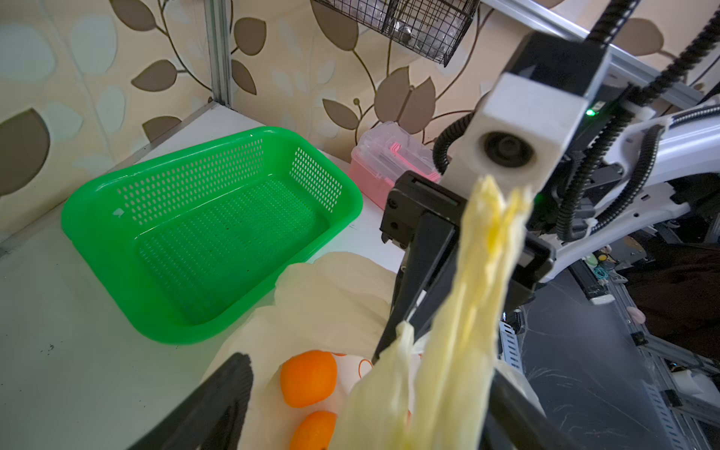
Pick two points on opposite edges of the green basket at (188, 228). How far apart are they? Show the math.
Physical span ≈ 37.4 cm
Edge pixels: (108, 291), (307, 142)
Apparent span = sqrt((307 - 108)^2 + (291 - 142)^2) = 249 px
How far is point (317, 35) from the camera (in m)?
0.573
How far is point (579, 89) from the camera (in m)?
0.095
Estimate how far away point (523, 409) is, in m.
0.067
